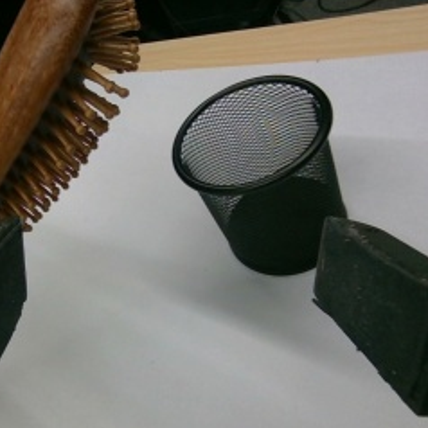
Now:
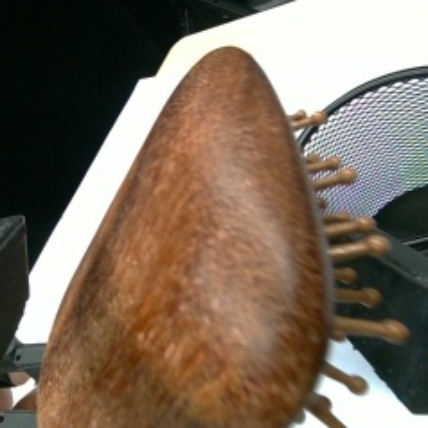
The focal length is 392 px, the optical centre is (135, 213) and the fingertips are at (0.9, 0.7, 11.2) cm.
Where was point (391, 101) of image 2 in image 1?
[251, 96]
